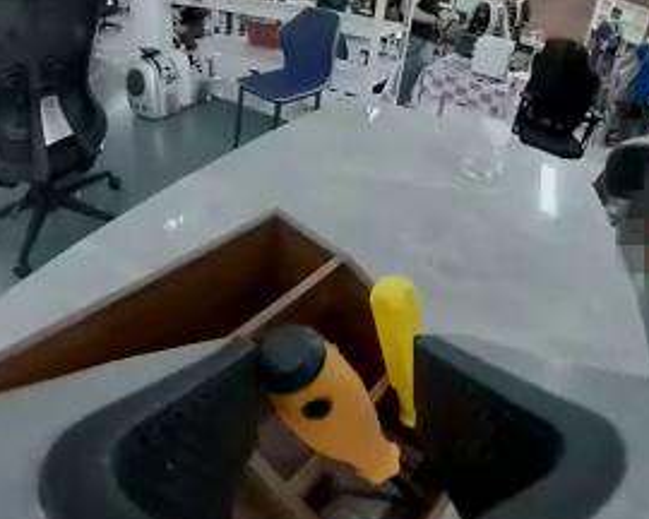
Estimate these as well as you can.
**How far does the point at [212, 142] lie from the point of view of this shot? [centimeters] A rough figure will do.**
about 218 cm

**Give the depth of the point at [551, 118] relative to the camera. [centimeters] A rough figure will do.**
about 248 cm

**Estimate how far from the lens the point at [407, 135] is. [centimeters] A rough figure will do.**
about 75 cm

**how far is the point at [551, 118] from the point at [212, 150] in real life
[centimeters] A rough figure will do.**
about 262 cm

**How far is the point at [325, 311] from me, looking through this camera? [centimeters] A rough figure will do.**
about 22 cm

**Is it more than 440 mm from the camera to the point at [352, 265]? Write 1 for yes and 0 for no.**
0

